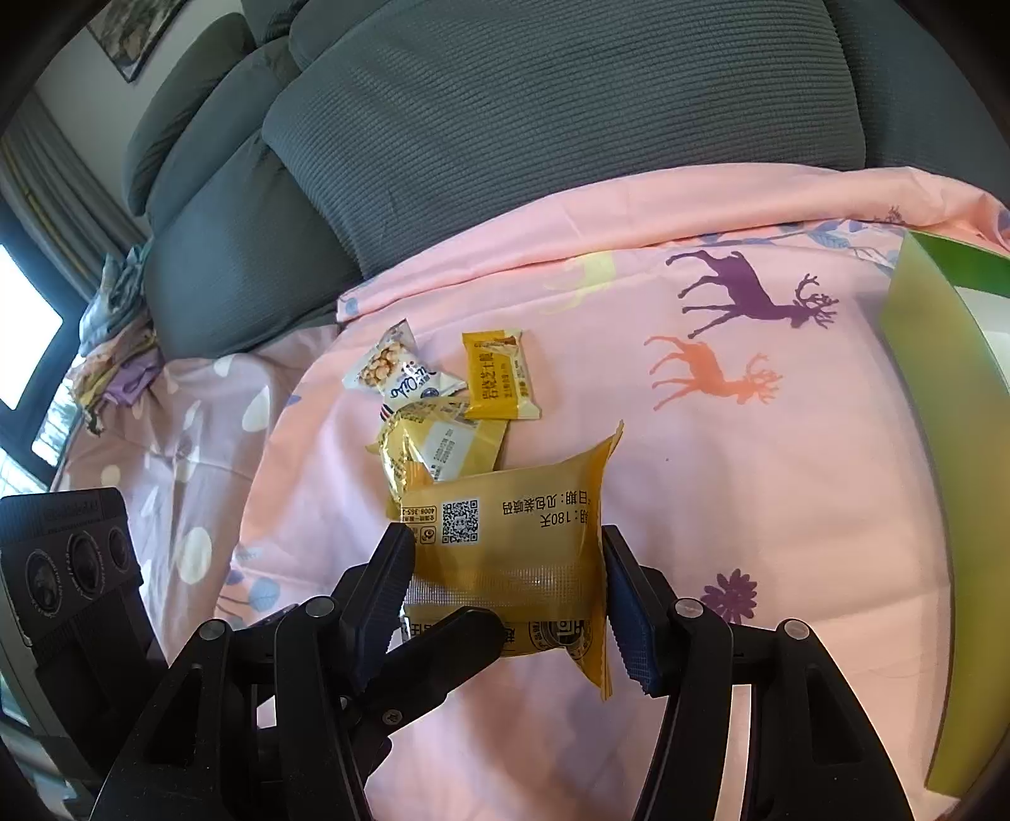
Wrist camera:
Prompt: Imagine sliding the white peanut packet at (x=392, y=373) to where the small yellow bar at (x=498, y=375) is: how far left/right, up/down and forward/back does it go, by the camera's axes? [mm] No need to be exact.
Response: 72 to the right, 5 down and 17 back

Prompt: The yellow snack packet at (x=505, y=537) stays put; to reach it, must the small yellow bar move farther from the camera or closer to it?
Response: closer

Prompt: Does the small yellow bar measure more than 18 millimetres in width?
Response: Yes.

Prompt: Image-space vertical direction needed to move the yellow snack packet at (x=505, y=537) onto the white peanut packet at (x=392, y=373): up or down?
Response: up

